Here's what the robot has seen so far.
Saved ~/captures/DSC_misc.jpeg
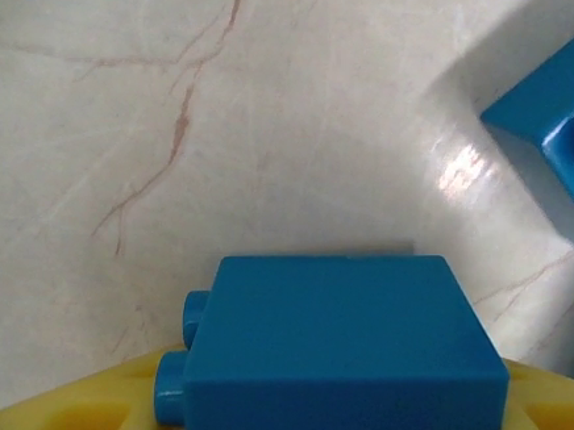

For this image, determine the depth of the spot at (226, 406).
About 64 millimeters
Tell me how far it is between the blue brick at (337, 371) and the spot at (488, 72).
About 54 millimeters
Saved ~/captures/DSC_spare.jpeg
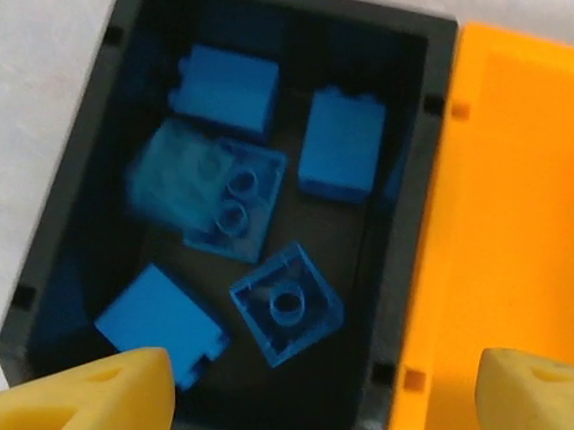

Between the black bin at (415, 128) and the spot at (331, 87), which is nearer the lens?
The black bin at (415, 128)
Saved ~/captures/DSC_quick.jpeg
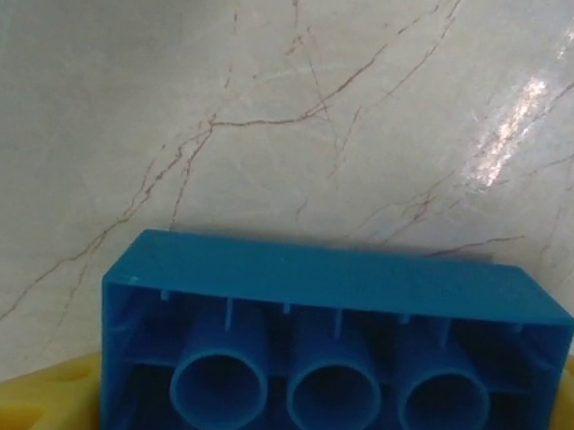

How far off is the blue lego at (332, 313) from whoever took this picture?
About 77 millimeters
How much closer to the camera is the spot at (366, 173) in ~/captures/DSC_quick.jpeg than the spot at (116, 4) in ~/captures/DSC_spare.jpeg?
90 millimeters
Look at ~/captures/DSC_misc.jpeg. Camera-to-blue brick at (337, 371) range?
About 63 millimeters
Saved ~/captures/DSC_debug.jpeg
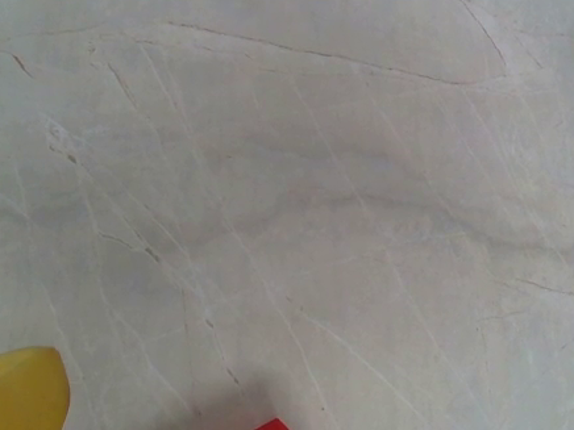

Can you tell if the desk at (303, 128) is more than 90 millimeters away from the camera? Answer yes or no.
Yes
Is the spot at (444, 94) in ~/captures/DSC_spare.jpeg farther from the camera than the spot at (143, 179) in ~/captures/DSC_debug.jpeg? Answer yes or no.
Yes
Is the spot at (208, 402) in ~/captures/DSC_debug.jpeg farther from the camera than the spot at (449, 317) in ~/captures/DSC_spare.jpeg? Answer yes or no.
No
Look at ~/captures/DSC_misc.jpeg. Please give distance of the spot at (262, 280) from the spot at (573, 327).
About 66 millimeters
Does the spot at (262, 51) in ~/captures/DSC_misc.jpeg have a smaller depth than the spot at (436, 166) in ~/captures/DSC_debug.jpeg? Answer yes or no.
Yes
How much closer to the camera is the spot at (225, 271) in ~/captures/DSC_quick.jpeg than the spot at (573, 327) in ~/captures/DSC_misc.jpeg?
26 millimeters
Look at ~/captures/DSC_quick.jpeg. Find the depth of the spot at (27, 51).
About 81 millimeters
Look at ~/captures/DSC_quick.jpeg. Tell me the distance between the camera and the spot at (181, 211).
About 89 millimeters
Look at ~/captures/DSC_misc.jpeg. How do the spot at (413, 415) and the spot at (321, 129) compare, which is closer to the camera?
The spot at (413, 415)
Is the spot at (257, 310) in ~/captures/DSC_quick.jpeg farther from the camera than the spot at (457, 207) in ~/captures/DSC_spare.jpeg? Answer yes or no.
No
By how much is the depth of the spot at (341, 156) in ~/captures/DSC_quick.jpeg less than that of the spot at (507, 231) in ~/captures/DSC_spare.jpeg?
154 millimeters
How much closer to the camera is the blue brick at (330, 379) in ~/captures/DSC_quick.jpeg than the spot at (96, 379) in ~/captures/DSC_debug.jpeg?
54 millimeters
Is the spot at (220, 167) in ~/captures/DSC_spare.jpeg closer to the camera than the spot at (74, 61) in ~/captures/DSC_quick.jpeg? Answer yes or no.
No
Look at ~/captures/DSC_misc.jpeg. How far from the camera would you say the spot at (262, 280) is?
About 83 millimeters
